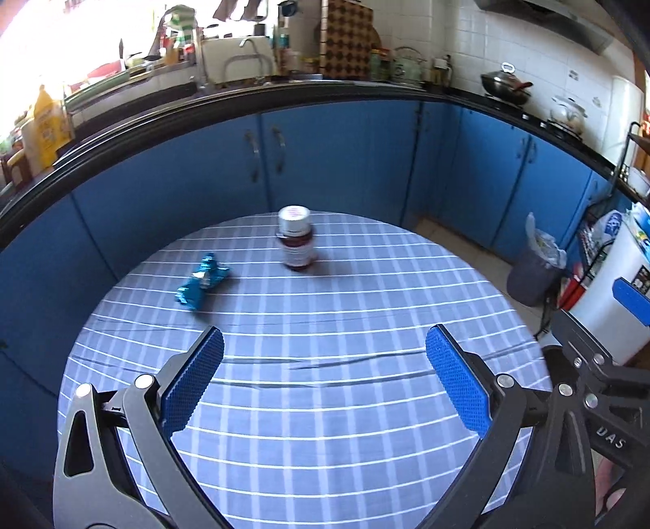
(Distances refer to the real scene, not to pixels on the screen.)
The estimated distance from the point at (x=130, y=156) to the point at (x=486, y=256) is 1590mm.
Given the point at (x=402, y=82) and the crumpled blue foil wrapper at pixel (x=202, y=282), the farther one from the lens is the point at (x=402, y=82).
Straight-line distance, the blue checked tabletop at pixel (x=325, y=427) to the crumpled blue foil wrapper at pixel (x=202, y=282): 194mm.
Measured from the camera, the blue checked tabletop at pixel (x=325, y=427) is 173mm away.
